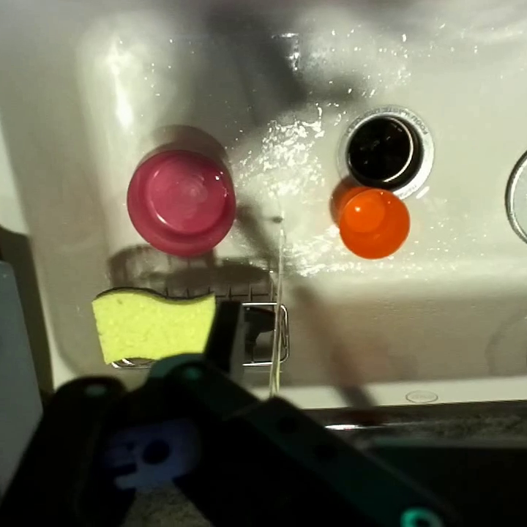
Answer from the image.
Across, is the pink bowl at (181,191) bigger than 0.069 metres?

Yes.

What is the depth value of the yellow sponge at (154,326)?

0.513 metres.

How far does the camera sit from the pink bowl at (181,191)?

0.611 metres.

